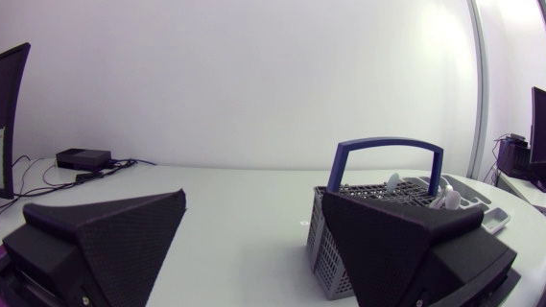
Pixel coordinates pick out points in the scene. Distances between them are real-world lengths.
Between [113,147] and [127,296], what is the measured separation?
2.988 ft

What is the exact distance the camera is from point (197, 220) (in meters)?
0.438

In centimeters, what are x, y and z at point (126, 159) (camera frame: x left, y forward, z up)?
(58.0, 72.2, -3.3)

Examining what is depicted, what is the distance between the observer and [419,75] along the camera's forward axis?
828mm

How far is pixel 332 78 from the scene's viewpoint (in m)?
0.777

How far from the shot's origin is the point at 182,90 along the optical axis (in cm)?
71.5

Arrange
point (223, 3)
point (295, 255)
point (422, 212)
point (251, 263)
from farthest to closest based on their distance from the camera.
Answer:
point (223, 3)
point (295, 255)
point (251, 263)
point (422, 212)

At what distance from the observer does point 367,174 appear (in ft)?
2.710

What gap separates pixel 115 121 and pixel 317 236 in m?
0.838

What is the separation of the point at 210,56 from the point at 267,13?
266mm

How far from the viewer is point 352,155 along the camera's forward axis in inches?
34.24

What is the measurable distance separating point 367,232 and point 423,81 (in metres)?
1.111

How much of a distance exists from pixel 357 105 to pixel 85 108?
1.153m

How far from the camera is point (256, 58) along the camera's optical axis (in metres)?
0.722

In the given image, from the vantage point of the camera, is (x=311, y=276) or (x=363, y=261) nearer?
(x=363, y=261)

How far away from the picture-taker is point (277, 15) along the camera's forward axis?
690 millimetres

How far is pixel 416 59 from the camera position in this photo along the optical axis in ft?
2.647

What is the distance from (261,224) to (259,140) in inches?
15.80

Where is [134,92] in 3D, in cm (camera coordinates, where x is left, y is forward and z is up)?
(52.6, 68.7, 23.0)

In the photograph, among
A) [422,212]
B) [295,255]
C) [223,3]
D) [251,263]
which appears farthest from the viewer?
[223,3]

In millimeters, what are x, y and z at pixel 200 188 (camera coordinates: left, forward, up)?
(210, 600, -104)

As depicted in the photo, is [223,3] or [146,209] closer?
[146,209]

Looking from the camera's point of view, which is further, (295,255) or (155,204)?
(295,255)
